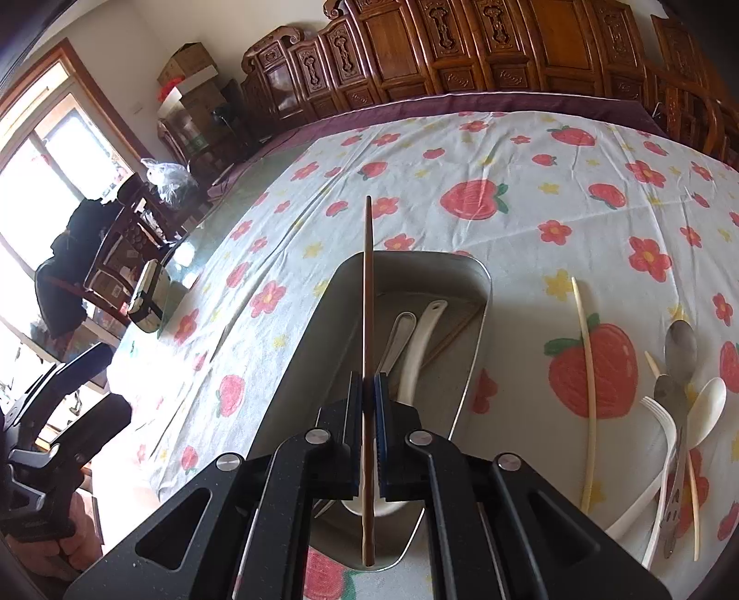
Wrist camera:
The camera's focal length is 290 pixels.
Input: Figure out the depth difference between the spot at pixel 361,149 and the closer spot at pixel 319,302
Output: 27.5 cm
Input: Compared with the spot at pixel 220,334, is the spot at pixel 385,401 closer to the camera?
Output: yes
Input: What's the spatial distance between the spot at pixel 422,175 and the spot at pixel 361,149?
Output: 20.2 cm
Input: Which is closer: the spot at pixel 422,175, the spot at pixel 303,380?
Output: the spot at pixel 303,380
